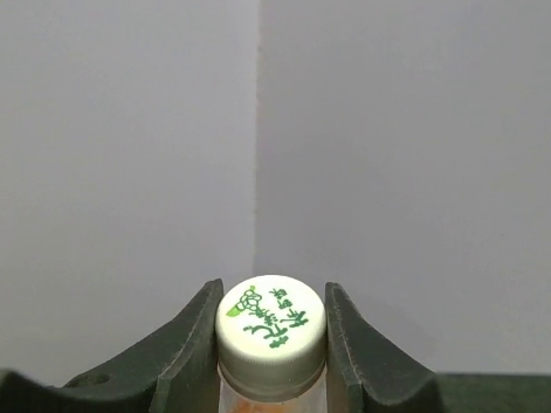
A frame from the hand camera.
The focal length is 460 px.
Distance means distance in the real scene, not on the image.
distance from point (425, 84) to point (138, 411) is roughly 440 mm
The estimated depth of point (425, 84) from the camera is 443 mm.
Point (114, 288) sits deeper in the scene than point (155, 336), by 352 mm.
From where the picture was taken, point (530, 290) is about 440 mm away.
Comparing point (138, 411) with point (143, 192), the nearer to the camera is point (138, 411).
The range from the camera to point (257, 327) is 113 mm.
